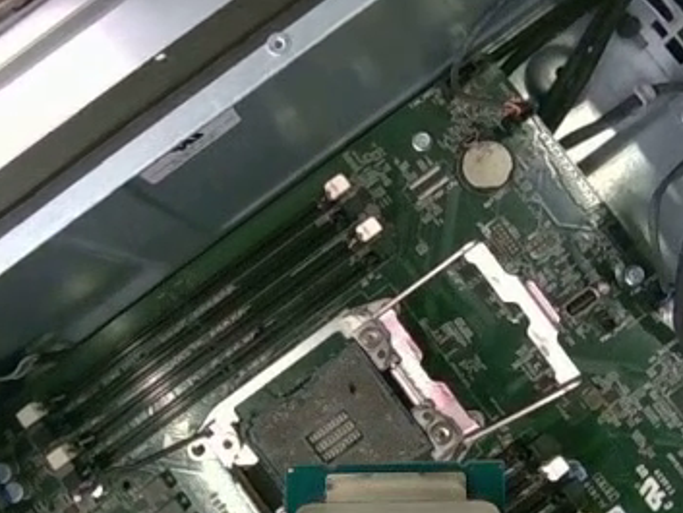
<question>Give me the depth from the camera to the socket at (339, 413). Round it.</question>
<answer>About 30 cm</answer>
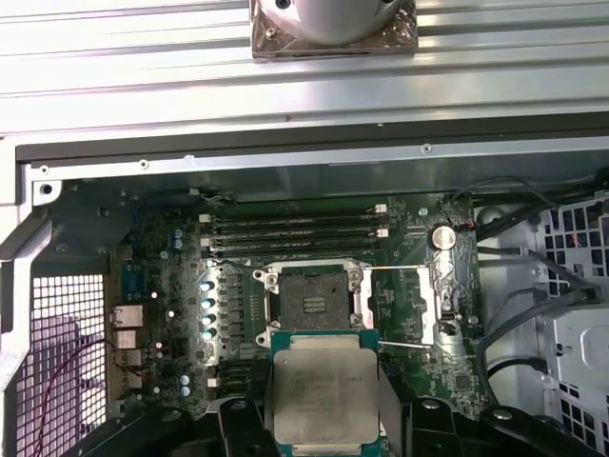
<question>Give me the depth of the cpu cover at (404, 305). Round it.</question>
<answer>About 32 cm</answer>
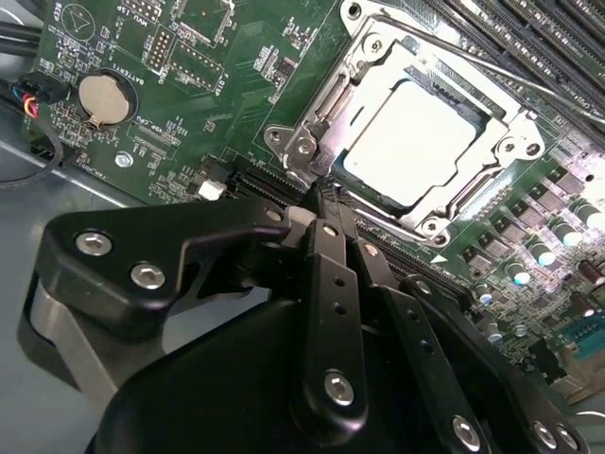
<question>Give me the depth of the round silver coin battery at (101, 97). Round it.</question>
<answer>About 15 cm</answer>
